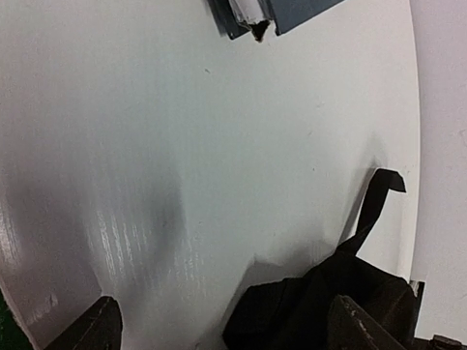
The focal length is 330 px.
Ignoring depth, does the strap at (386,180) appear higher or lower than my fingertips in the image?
In the image, the strap at (386,180) appears higher than the fingertips.

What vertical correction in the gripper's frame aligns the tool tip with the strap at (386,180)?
It's 7.3 cm down.

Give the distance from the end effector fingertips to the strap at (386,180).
Looks like 26.0 cm.

